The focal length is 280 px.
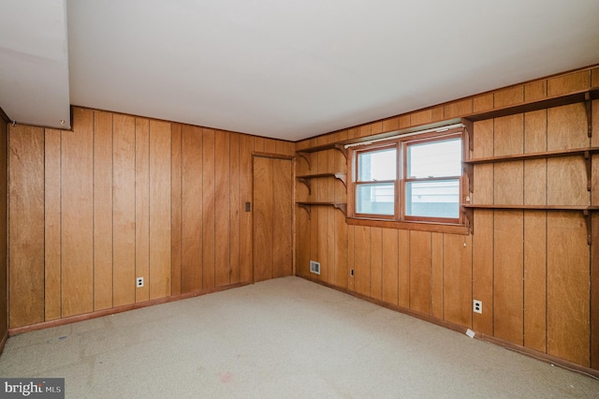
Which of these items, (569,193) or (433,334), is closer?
(569,193)

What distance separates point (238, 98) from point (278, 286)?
282 centimetres

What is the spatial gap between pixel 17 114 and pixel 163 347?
247 cm

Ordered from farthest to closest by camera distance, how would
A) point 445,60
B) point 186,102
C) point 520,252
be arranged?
point 186,102
point 520,252
point 445,60

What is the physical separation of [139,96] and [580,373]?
175 inches

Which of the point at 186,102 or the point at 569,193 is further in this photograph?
the point at 186,102

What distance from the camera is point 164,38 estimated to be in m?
1.79

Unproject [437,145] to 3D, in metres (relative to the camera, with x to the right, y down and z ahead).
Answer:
(1.55, -0.60, 3.19)

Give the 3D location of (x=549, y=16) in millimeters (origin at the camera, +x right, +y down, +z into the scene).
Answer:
(1391, -1017, 1577)

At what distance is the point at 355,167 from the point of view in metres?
4.05

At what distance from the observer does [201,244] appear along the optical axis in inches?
157

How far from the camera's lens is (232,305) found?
3.55 meters

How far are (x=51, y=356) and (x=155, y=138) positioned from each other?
7.98 ft

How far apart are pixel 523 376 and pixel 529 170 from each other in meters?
1.64

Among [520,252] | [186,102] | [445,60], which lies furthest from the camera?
[186,102]

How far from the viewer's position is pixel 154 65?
2137 mm

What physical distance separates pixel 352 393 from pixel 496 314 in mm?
1645

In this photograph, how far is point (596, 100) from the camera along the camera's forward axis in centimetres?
216

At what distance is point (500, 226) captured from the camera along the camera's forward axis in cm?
265

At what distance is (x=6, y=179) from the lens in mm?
2732

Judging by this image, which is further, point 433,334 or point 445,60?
point 433,334

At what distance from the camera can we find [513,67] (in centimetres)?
218

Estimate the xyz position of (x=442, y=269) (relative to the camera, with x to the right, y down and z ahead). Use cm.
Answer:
(153, 75, 304)
